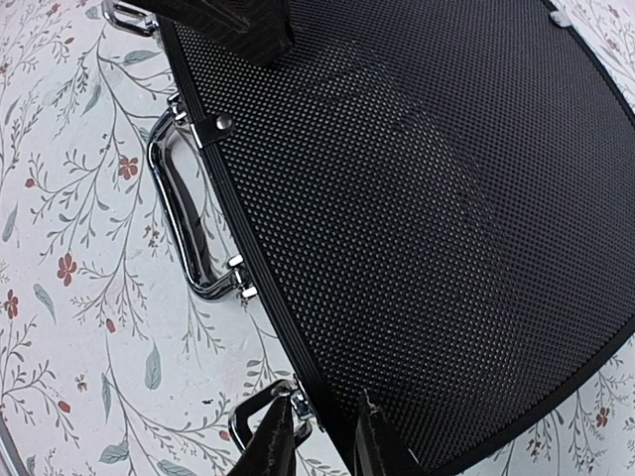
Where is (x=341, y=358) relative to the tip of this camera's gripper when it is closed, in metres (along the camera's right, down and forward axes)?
(0.005, -0.015, 0.004)

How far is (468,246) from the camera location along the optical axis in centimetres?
10.3

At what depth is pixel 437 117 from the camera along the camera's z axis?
0.112 meters

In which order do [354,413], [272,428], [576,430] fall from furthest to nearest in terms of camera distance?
1. [576,430]
2. [354,413]
3. [272,428]

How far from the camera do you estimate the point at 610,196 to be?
0.348ft

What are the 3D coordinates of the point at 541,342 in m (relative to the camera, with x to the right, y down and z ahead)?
(0.078, 0.037, 0.096)

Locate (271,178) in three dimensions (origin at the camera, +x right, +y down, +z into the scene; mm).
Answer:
(-15, -18, 108)

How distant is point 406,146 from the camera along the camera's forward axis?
110mm

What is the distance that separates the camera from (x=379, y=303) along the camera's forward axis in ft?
0.329

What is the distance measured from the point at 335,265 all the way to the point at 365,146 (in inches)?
1.61

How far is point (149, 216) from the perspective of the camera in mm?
171

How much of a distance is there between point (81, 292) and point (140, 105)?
121 millimetres

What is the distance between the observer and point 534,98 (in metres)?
0.114

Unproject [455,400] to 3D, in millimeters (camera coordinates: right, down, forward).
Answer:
(44, 53, 94)

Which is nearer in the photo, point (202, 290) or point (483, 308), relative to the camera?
point (483, 308)

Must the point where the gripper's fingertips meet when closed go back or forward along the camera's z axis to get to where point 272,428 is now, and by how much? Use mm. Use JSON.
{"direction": "back", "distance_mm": 21}

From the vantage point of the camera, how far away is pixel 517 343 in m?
0.097

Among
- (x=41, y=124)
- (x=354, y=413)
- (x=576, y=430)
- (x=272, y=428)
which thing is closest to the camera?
(x=272, y=428)

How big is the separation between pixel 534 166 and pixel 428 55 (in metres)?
0.060

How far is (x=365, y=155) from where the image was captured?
0.359 ft

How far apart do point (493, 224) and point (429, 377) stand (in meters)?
0.055

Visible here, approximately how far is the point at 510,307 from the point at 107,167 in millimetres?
219

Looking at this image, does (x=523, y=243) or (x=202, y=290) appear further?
(x=202, y=290)

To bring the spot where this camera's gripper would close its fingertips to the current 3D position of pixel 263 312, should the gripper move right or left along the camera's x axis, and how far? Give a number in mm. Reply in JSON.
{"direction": "left", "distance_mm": 29}

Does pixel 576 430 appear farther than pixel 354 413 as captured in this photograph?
Yes

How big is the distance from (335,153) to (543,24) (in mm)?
138

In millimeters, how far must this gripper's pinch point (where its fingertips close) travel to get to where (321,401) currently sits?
2
